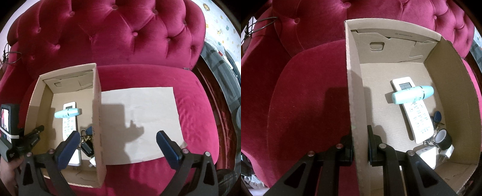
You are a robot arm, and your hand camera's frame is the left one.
[request] Which one is more distant from the lens: the red sofa at 135,37 or point 46,144?
[reply] the red sofa at 135,37
[request] How far would I have to move to get from point 111,25 to the red sofa at 135,37 in a straight line (millimeters)?
[reply] 120 mm
[request] What's farther from the viewpoint: point 83,74 or point 84,165?
[reply] point 83,74
[request] From the viewpoint of this shot, is point 150,99 under 610 mm away?
[reply] yes
